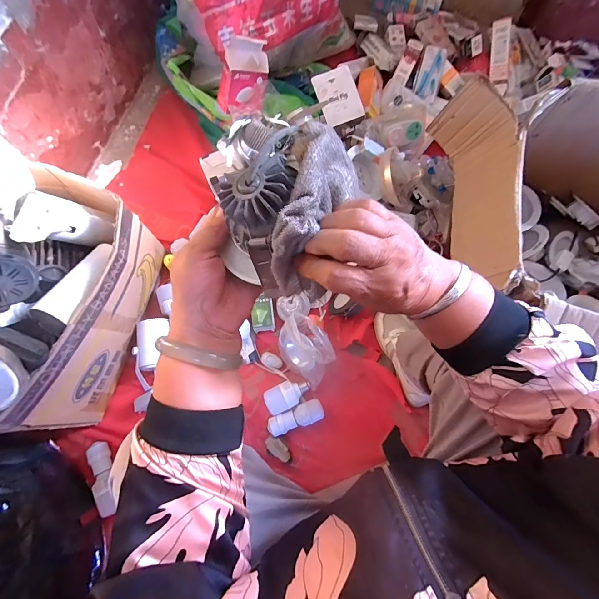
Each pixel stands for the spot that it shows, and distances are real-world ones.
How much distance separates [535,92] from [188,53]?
1.044 meters

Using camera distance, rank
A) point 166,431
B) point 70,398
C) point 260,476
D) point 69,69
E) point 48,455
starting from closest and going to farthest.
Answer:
point 166,431 < point 260,476 < point 70,398 < point 48,455 < point 69,69

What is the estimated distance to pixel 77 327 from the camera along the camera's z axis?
56.1 cm

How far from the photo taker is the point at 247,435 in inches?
30.01

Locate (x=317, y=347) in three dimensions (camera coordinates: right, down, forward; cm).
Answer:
(4.1, 10.8, 74.5)

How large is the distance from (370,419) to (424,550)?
1.876ft

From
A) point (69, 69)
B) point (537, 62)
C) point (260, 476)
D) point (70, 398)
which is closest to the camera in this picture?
point (260, 476)

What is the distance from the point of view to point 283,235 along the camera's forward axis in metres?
0.225

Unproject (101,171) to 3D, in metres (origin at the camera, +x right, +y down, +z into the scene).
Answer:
(-0.560, -0.361, 0.930)

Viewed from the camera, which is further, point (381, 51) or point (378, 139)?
point (381, 51)

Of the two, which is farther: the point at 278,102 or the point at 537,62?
the point at 537,62

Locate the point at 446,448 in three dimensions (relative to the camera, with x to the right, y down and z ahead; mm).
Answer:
(187, 190, 420)

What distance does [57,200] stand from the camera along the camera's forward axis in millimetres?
590

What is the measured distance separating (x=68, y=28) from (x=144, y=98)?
0.268 meters

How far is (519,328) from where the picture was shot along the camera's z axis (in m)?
0.278

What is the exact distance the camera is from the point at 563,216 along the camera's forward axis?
849 mm

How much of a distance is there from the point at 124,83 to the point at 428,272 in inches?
42.76

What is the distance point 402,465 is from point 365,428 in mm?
517

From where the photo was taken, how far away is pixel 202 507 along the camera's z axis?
0.820 feet

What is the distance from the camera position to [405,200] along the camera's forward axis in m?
0.829

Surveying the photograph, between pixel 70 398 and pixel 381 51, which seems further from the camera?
pixel 381 51

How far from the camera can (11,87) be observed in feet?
2.166

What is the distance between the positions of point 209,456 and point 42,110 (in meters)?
0.882
